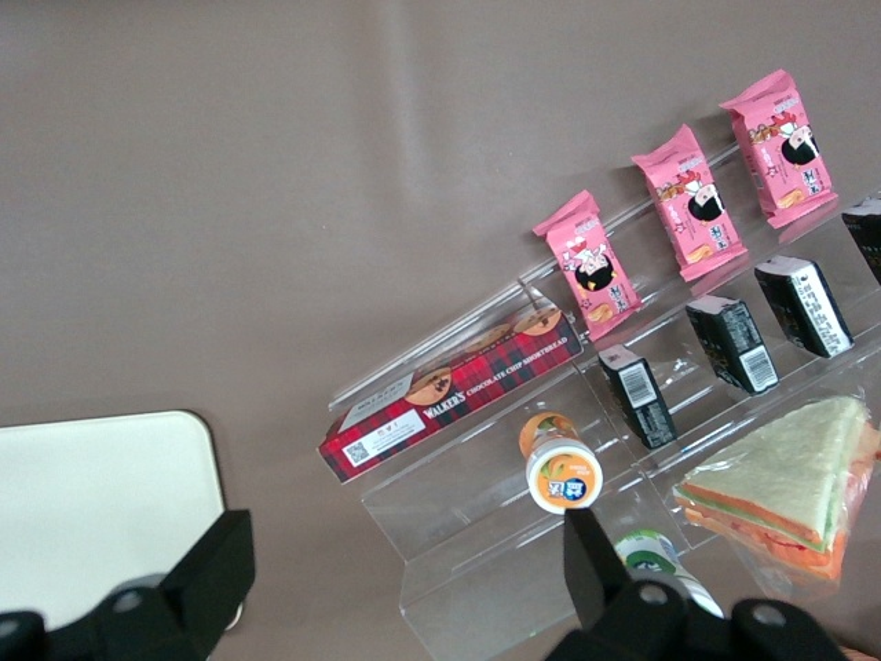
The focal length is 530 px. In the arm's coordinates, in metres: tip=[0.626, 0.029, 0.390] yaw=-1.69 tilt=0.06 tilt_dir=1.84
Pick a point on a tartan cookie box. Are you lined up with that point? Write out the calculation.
Tartan cookie box: pixel (448, 393)
Where the gripper would land: (461, 324)
Error right in the image ≈ -0.008 m
Error up in the image ≈ -0.044 m
Image right, in the arm's axes = (cos(yaw), sin(yaw)) = (cos(-1.69), sin(-1.69)) = (-0.119, -0.993)
Image up, in the arm's axes = (-sin(yaw), cos(yaw)) = (0.993, -0.119)
Move = error right × image right + error up × image up = -0.008 × (-0.119, -0.993) + (-0.044) × (0.993, -0.119) = (-0.043, 0.013) m
Target = tip + move = (0.626, 0.029) + (-0.043, 0.013) = (0.583, 0.042) m
Length of the move = √((-0.043)² + 0.013²) = 0.045 m
Lined up (within 0.02 m)? 0.045 ≥ 0.02, so no
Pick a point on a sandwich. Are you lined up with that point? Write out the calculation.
Sandwich: pixel (785, 475)
Where the gripper would land: (461, 324)
Error right in the image ≈ 0.218 m
Error up in the image ≈ -0.075 m
Image right, in the arm's axes = (cos(yaw), sin(yaw)) = (cos(-1.69), sin(-1.69)) = (-0.119, -0.993)
Image up, in the arm's axes = (-sin(yaw), cos(yaw)) = (0.993, -0.119)
Move = error right × image right + error up × image up = 0.218 × (-0.119, -0.993) + (-0.075) × (0.993, -0.119) = (-0.100, -0.208) m
Target = tip + move = (0.626, 0.029) + (-0.100, -0.208) = (0.526, -0.179) m
Length of the move = √((-0.100)² + (-0.208)²) = 0.231 m
Lined up (within 0.02 m)? 0.231 ≥ 0.02, so no
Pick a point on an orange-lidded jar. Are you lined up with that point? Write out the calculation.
Orange-lidded jar: pixel (562, 475)
Where the gripper would land: (461, 324)
Error right in the image ≈ 0.080 m
Error up in the image ≈ -0.092 m
Image right, in the arm's axes = (cos(yaw), sin(yaw)) = (cos(-1.69), sin(-1.69)) = (-0.119, -0.993)
Image up, in the arm's axes = (-sin(yaw), cos(yaw)) = (0.993, -0.119)
Move = error right × image right + error up × image up = 0.080 × (-0.119, -0.993) + (-0.092) × (0.993, -0.119) = (-0.101, -0.068) m
Target = tip + move = (0.626, 0.029) + (-0.101, -0.068) = (0.525, -0.039) m
Length of the move = √((-0.101)² + (-0.068)²) = 0.122 m
Lined up (within 0.02 m)? 0.122 ≥ 0.02, so no
